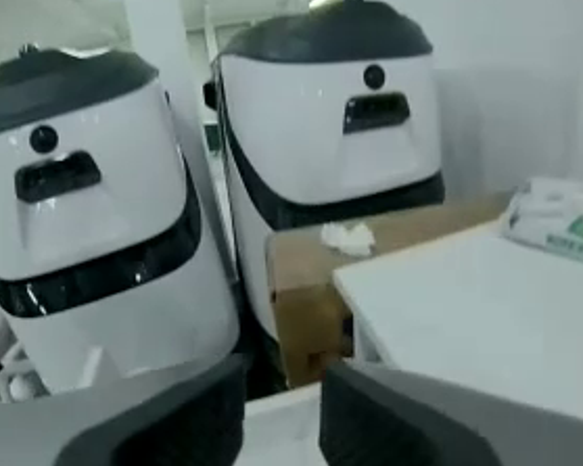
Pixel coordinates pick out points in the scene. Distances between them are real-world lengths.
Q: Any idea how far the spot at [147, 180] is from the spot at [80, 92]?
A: about 229 mm
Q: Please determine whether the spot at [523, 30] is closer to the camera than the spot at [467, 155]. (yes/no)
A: yes
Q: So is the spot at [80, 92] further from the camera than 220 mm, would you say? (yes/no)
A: yes
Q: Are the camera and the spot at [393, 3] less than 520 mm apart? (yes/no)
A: no
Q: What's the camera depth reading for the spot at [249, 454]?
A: about 337 mm
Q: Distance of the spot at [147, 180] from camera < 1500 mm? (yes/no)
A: yes
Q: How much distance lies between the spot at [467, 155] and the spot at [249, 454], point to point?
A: about 965 mm
